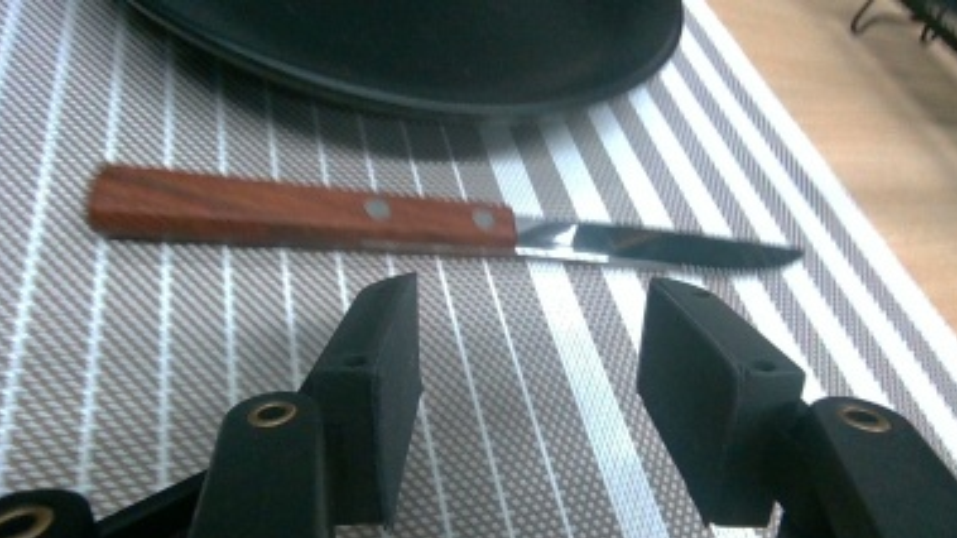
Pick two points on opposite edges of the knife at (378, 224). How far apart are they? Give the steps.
Actual size: about 19.8 cm
Edges: (89, 198), (788, 262)
Size in pixels = sqrt((788 - 89)^2 + (262 - 198)^2) = 702 px
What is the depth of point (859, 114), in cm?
25.9
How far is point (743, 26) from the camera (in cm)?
27.6
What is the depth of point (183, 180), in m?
0.126
